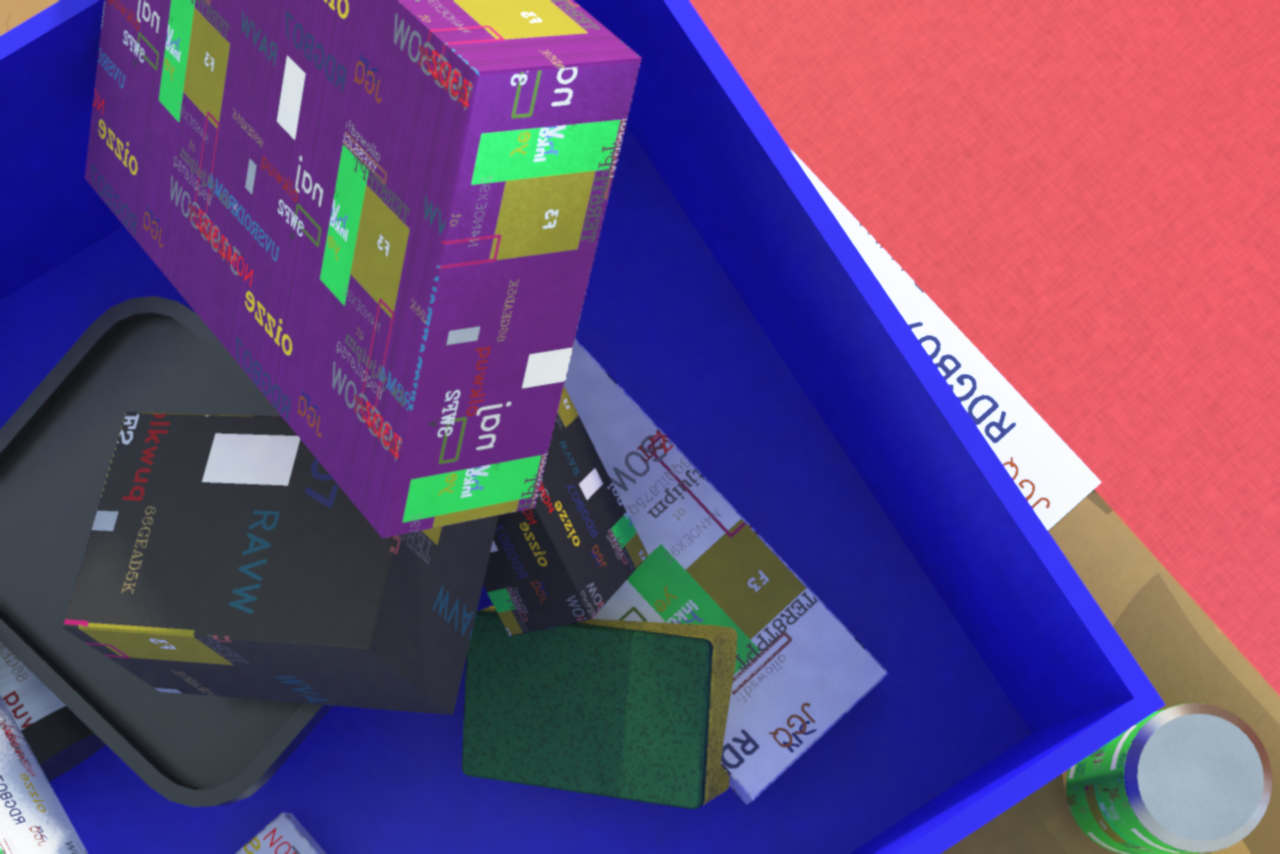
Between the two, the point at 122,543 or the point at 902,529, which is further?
the point at 902,529

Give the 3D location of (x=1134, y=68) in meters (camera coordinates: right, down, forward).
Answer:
(0.376, -0.273, 1.910)

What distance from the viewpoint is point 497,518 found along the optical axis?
0.904 m

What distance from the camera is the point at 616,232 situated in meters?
1.065

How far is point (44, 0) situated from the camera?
1.087m

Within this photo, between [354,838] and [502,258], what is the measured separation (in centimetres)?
38.2

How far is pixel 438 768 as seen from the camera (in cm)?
102.6

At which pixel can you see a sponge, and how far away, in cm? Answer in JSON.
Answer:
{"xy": [601, 708], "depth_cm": 95.5}

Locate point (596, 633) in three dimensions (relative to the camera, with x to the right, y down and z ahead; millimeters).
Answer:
(-16, 78, 953)

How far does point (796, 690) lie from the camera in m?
0.966

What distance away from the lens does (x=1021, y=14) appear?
191.7 centimetres

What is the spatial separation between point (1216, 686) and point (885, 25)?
974mm

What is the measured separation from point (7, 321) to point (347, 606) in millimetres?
303

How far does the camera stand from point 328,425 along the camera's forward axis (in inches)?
30.39

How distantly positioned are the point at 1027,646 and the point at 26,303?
1.454 feet

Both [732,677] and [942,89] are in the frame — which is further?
[942,89]

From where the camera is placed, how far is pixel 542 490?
2.979 ft

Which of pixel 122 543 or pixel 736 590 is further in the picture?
pixel 736 590
